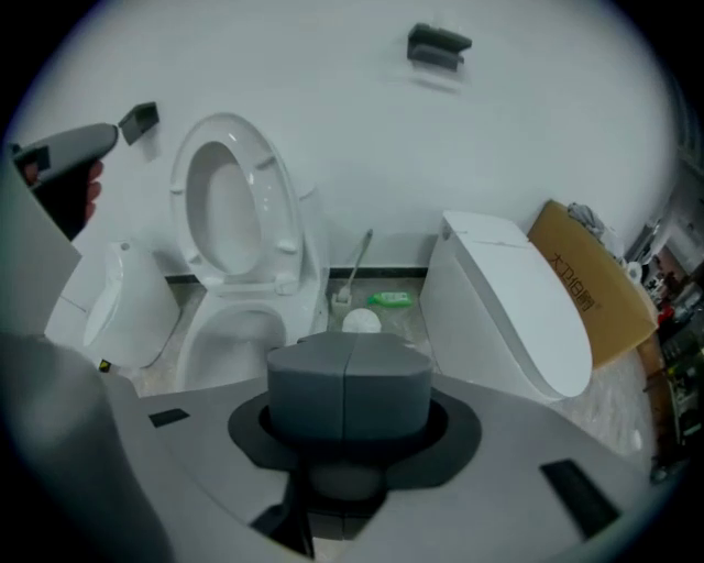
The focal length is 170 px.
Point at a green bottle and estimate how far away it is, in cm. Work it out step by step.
Position in the image: (385, 298)
Edges: (369, 299), (410, 299)
Span in the image = 410 - 369 = 41 px
Actual span ≈ 23.0 cm
Distance = focal length × actual span / span in the image = 170 × 23.0 / 41 = 95.4 cm
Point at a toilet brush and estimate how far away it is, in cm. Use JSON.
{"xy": [341, 304], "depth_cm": 77.0}
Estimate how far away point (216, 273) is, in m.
0.398
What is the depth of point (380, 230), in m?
0.766
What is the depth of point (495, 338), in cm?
32.9
